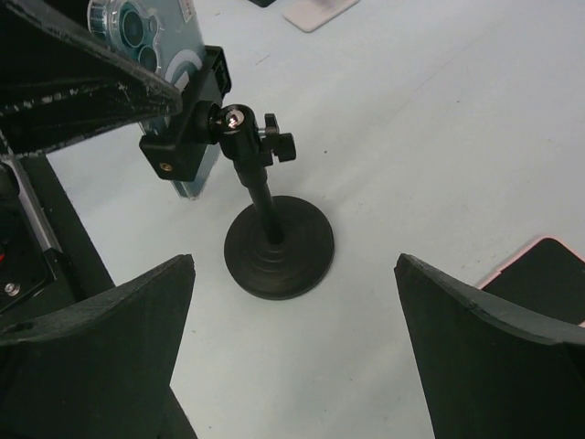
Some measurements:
- left/right distance from the fingertips to the phone located at [157, 32]
- left by 7.2 centimeters
- Straight-line distance, gripper fingertips to the stand located at [279, 249]?
- around 21.6 centimeters
- How far into the scene is the phone located at [157, 32], counting from the camera?
- around 18.7 centimeters
